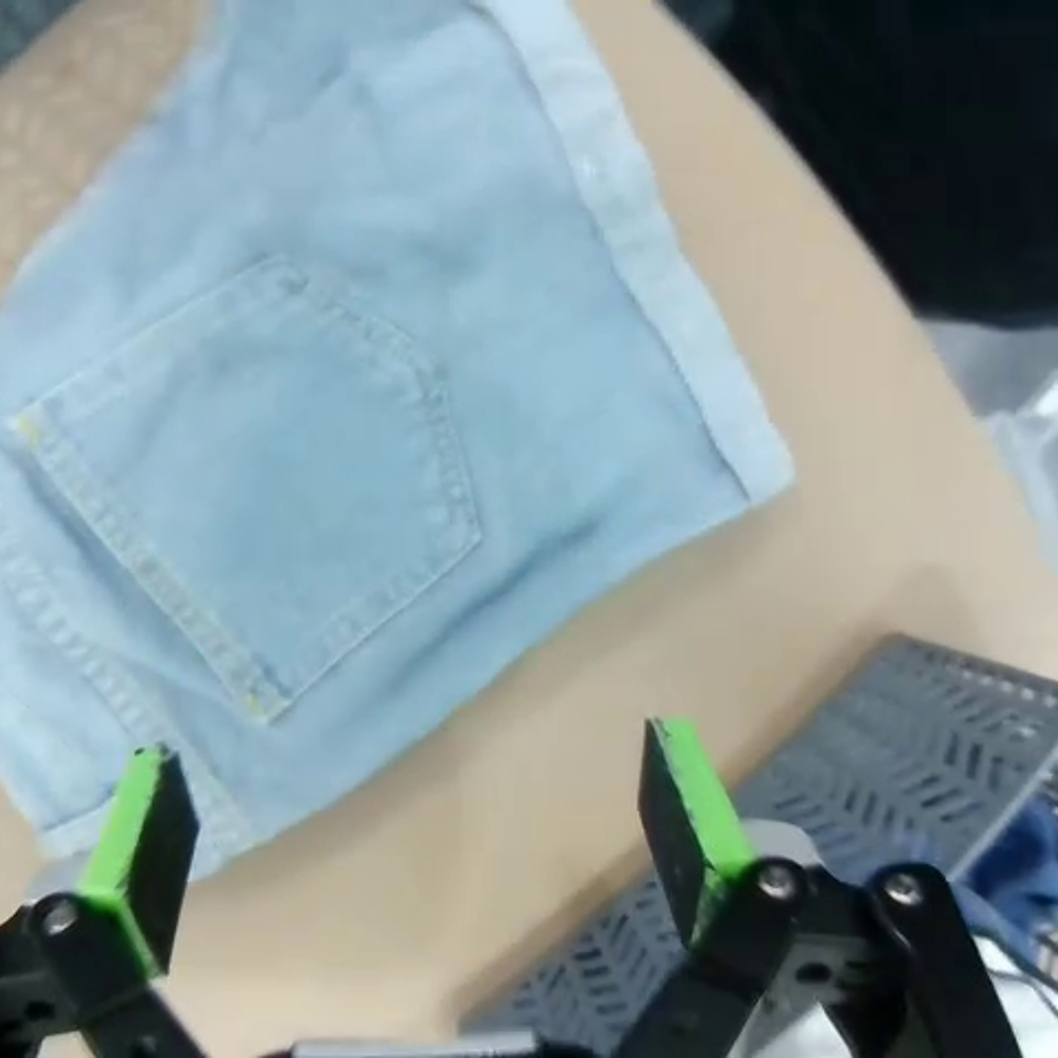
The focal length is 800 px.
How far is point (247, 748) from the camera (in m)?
0.261
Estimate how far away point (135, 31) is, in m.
0.241
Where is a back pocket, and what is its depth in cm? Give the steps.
Position in the image: (258, 452)
Edges: (157, 324), (398, 609)
Size in the image = sqrt((398 - 157)**2 + (609 - 324)**2) = 373 px
Actual size ~ 12.2 cm
Distance = focal length * actual size / size in the image = 800 * 12.2 / 373 = 26.2 cm
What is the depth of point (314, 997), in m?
0.313
